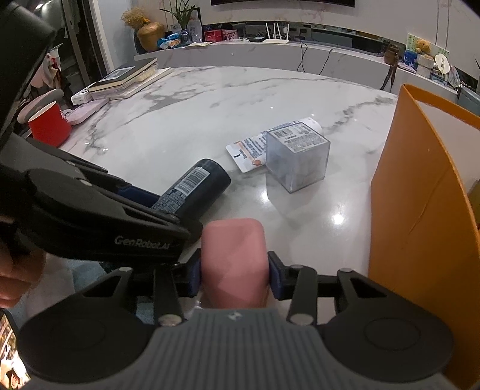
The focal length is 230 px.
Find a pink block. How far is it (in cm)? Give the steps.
Location: (234, 247)
Edge pixels: (201, 265), (267, 262)
Apparent size = sqrt((267 - 201)**2 + (265 - 262)**2) = 66 px
Actual size ~ 3.7 cm
Depth = focal length * actual size / apparent size = 230 * 3.7 / 66 = 12.9 cm
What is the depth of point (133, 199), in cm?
17.1
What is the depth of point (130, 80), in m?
0.501
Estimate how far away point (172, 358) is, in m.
0.039
